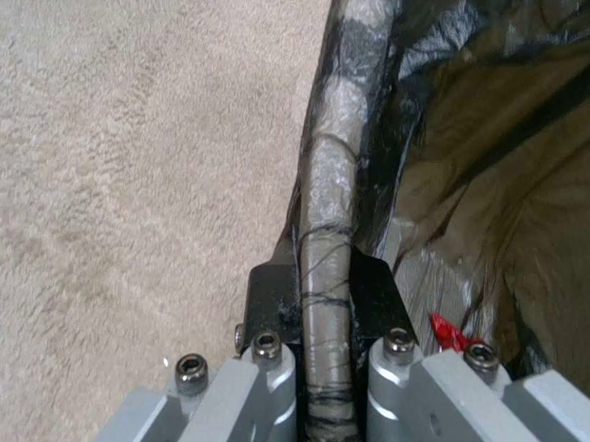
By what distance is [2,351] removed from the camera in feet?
0.881

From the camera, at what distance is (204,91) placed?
15.00 inches

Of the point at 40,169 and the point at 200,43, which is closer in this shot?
the point at 40,169

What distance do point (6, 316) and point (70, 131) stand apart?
0.124 m

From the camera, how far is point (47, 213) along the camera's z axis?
30.6 cm

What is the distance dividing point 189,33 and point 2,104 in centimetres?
17.3

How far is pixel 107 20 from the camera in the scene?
37.5 centimetres

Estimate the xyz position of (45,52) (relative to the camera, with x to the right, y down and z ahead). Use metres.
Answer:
(-0.225, -0.114, 0.347)

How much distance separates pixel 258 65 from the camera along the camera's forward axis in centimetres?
40.8

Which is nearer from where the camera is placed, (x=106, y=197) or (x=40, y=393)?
(x=40, y=393)

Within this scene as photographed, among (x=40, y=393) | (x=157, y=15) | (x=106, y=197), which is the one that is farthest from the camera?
(x=157, y=15)

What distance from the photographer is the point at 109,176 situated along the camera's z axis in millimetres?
329

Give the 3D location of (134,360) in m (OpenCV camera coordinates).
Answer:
(-0.120, 0.078, 0.290)

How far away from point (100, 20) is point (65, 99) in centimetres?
7.4

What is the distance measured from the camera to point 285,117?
398 mm

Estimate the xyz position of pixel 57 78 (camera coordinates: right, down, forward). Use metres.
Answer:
(-0.211, -0.095, 0.343)

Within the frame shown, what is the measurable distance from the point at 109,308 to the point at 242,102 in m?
0.189

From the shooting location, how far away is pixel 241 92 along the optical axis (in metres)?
0.392

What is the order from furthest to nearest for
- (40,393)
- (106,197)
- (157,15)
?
(157,15) > (106,197) > (40,393)

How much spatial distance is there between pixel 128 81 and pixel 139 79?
0.010 meters

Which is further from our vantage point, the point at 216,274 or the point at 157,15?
the point at 157,15

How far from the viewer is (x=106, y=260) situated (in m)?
0.306

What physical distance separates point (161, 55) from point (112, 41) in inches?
1.81
